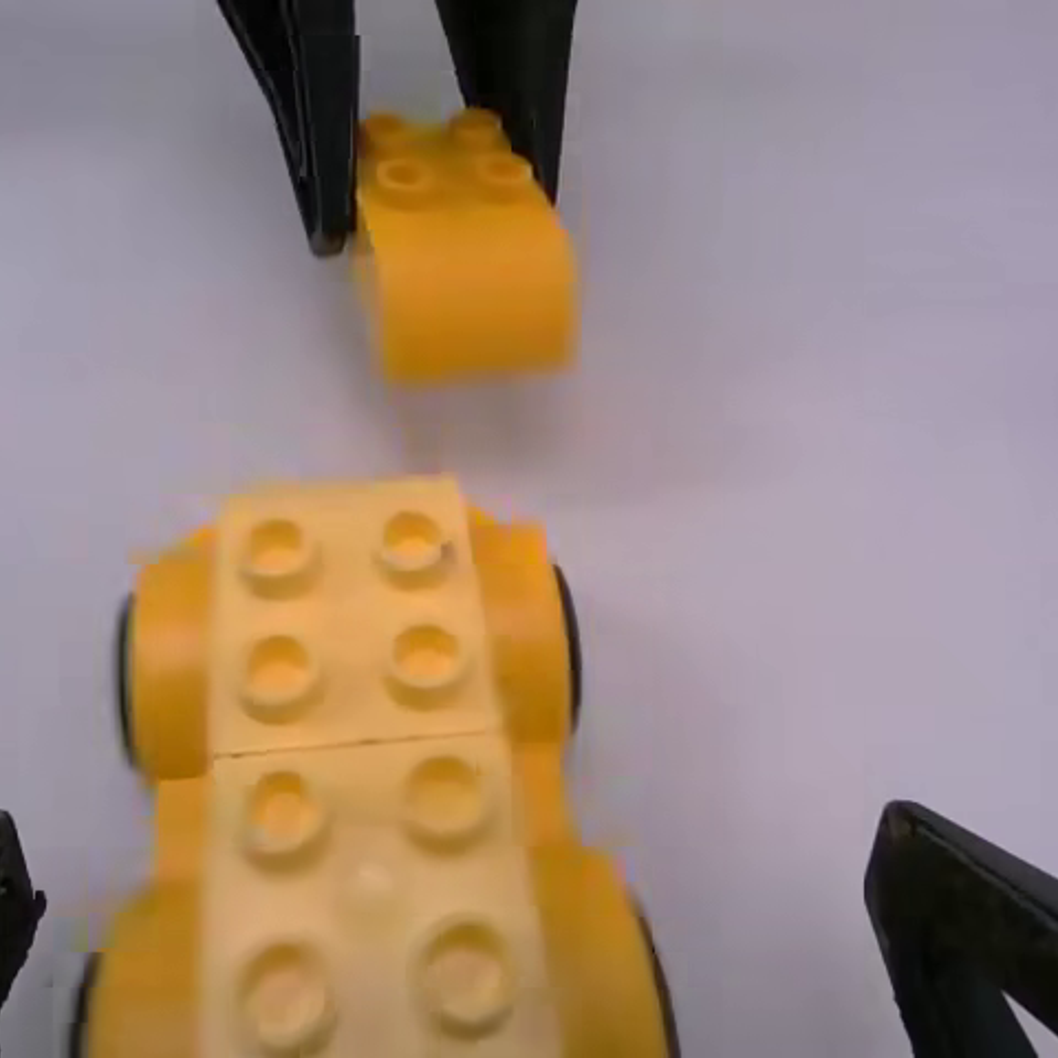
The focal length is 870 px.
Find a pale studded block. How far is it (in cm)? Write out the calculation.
Pixel: (369, 902)
Opposite edges: (208, 895), (530, 895)
Span in pixels = 530 - 208 = 322 px
Actual span ≈ 3.1 cm
Distance = focal length · actual span / span in pixels = 870 · 3.1 / 322 = 8.4 cm
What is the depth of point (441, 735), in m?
0.093
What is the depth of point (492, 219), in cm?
13.9
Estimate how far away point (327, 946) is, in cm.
7.9
